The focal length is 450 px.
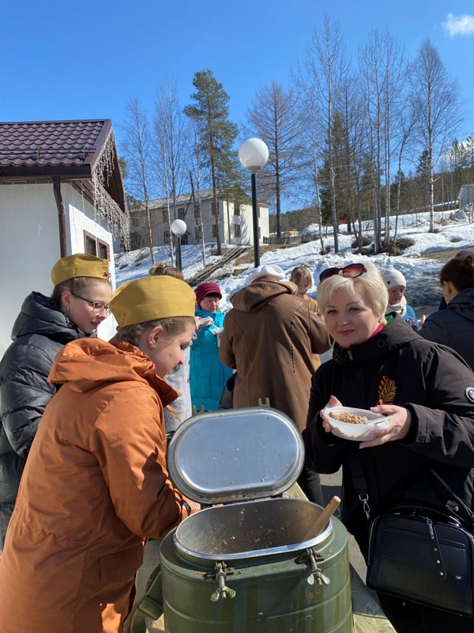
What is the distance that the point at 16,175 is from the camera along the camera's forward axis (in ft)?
23.5

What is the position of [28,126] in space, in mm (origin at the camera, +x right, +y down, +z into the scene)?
(-4388, -3990, 9359)

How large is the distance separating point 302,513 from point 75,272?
1.72 m

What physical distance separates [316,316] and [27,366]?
78.3 inches

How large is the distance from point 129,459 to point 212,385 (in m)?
3.13

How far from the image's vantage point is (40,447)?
137 centimetres

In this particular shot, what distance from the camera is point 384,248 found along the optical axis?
26906mm

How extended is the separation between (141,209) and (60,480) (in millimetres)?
42627

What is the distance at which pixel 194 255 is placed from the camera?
1479 inches

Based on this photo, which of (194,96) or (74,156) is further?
(194,96)

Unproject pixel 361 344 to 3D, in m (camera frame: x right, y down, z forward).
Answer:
(0.49, 0.11, 1.76)

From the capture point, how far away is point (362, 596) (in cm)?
239

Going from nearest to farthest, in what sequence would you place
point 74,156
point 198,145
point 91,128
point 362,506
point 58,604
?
point 58,604, point 362,506, point 74,156, point 91,128, point 198,145

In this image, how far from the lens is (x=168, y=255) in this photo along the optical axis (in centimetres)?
3869

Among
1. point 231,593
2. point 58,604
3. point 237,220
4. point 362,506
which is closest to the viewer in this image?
point 231,593

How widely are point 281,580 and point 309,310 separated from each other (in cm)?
234

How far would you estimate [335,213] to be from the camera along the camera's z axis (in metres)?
28.3

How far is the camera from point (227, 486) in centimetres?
140

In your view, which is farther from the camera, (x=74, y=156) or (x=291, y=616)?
(x=74, y=156)

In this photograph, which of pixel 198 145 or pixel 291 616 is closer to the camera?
pixel 291 616

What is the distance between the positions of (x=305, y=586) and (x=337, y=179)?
32.8 m

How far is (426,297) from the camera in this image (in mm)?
14711

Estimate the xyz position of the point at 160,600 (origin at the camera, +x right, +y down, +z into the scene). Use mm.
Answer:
(-225, 839, 1316)
